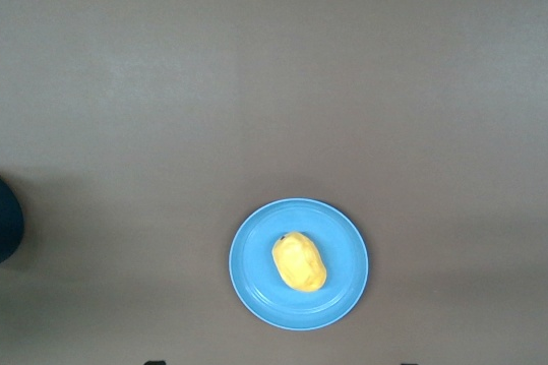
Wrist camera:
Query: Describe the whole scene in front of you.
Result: A round blue plate sits on a mostly bare grey-brown surface, with a single yellow, potato-shaped object on it. Part of a dark, rounded object is visible at the left edge. Two small black tips, probably from the gripper, just show along the bottom edge.
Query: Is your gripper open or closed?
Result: It appears to be open, as the two black tips at the bottom edge are far apart.
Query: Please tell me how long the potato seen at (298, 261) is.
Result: It's about 8.7 centimetres long.
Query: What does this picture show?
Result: A yellow, potato-like object rests on a round blue plate on a plain grey-brown surface.
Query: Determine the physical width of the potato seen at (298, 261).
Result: Around 5.9 centimetres, I'd say.
